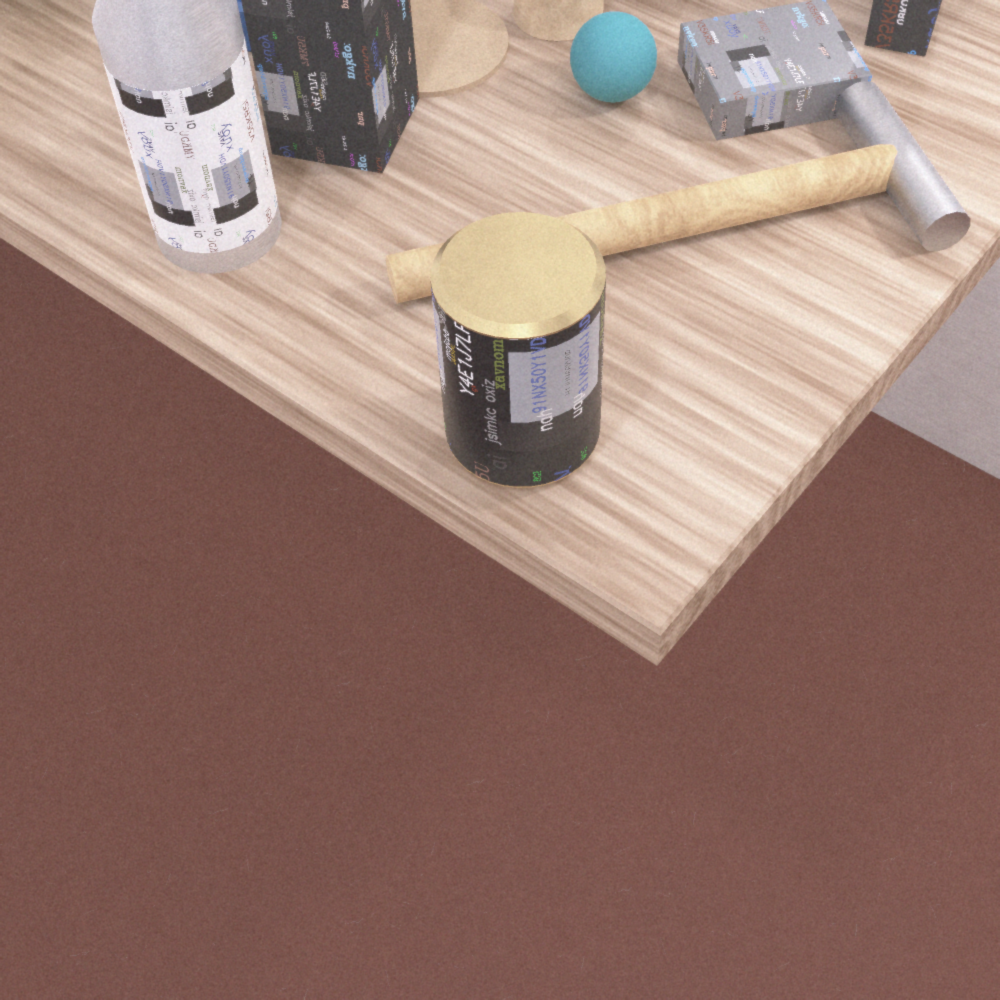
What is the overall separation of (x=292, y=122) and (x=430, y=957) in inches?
35.97

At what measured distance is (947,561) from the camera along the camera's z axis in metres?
1.69

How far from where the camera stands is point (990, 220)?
2.554 feet

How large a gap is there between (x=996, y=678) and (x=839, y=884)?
1.008ft

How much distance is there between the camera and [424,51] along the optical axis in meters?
0.87

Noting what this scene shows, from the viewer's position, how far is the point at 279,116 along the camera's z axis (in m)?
0.80

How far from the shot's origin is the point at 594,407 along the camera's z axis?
66.3 cm

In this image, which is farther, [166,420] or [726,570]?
[166,420]

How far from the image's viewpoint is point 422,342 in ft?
2.43

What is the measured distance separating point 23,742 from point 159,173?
1.03 metres

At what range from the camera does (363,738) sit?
1581mm

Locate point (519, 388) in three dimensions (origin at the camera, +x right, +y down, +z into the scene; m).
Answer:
(0.008, -0.047, 0.622)

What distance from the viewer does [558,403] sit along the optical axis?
25.01 inches

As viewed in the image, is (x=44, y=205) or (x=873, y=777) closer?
(x=44, y=205)

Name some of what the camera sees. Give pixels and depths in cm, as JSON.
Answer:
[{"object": "ball", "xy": [613, 56], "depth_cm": 80.7}, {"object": "hammer", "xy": [765, 195], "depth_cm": 76.4}]

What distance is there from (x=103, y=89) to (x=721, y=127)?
0.36 meters

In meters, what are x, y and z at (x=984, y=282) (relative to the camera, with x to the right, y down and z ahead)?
(0.520, -0.233, 1.572)
